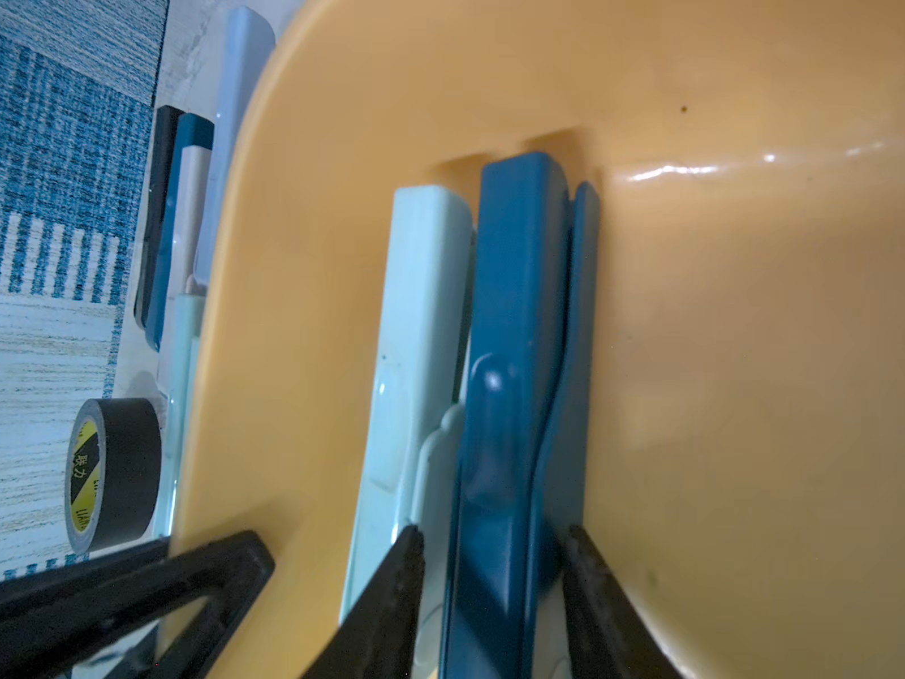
Cropping slivers off the image's upper edge, which object is lost sooner, the mint green pruning pliers @ [419, 306] or the tape roll @ [113, 471]?
the mint green pruning pliers
In the camera's view, should the gripper head left or right to get from the mint green pruning pliers @ [419, 306] to the tape roll @ [113, 471]?
left
In a mirrored copy of this image, which would be further right, the mint green pruning pliers @ [419, 306] or the tape roll @ [113, 471]?
the tape roll
If the photo is trimmed a little at a time from the top, which of the mint green pruning pliers @ [419, 306] or the tape roll @ [113, 471] gets cut off first?
the mint green pruning pliers
